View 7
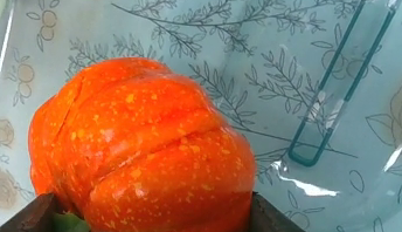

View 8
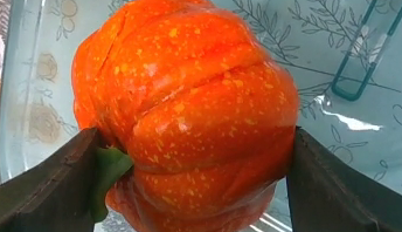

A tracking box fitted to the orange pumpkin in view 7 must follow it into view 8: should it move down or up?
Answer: Up.
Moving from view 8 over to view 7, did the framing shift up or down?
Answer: Up.
